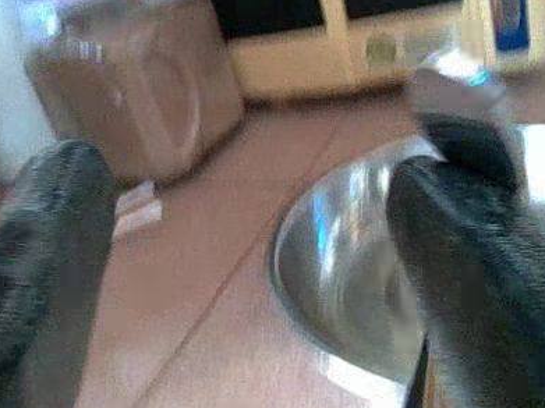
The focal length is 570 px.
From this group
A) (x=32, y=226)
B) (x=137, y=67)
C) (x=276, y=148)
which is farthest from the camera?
(x=276, y=148)

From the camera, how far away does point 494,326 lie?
0.229 feet

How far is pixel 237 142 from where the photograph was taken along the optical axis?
0.41 meters

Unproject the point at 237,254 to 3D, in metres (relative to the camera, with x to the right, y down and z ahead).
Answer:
(-0.019, 0.026, 0.297)

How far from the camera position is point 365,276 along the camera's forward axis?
0.790ft

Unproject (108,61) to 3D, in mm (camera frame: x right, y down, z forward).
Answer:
(-100, -86, 328)

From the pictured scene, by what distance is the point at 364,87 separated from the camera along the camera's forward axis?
0.40 m

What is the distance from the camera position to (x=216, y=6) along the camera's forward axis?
0.40 metres

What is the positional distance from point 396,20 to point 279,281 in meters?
0.21

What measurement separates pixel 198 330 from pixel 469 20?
9.63 inches

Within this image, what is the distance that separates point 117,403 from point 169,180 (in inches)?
6.87

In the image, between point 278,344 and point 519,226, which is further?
point 278,344

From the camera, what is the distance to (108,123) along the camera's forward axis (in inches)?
14.01

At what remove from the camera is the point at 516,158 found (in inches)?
3.27

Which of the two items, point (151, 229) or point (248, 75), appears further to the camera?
point (248, 75)

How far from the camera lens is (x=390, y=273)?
9.47 inches

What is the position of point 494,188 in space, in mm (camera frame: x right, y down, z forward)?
(33, -2, 87)

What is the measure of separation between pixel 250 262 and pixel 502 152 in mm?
211

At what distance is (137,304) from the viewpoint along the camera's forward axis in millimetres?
282

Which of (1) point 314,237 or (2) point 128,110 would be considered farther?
(2) point 128,110

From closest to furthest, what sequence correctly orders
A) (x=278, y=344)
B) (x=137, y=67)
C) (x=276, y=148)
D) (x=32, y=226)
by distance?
(x=32, y=226)
(x=278, y=344)
(x=137, y=67)
(x=276, y=148)

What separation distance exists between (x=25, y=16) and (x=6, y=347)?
1.111 ft
